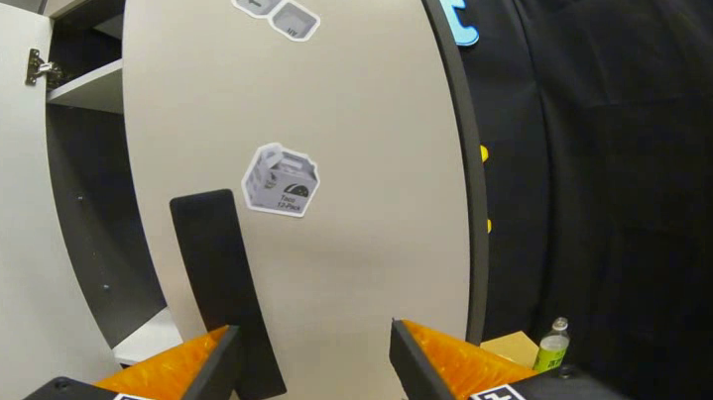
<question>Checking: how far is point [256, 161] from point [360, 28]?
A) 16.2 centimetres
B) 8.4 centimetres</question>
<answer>A</answer>
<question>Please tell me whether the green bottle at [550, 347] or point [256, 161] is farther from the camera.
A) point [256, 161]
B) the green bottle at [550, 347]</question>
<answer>B</answer>
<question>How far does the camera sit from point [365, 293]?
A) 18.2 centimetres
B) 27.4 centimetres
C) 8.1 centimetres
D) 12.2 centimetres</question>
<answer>B</answer>
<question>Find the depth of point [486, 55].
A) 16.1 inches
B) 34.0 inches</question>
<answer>B</answer>
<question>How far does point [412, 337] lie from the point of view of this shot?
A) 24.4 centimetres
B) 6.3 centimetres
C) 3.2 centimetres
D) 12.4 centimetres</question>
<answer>D</answer>
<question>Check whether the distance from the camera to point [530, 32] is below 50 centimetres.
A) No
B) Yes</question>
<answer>A</answer>
